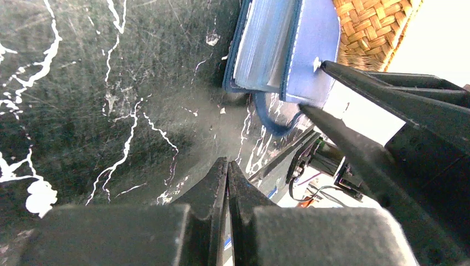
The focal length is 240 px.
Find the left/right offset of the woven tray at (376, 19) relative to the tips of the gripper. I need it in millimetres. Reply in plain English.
Roughly 119 mm right.
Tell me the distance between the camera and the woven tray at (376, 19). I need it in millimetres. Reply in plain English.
Somewhere near 189 mm.
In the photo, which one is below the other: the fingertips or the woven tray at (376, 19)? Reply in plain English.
The fingertips appear below the woven tray at (376, 19) in the photo.
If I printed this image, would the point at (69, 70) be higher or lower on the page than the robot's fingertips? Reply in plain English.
In the image, the point at (69, 70) appears higher than the robot's fingertips.
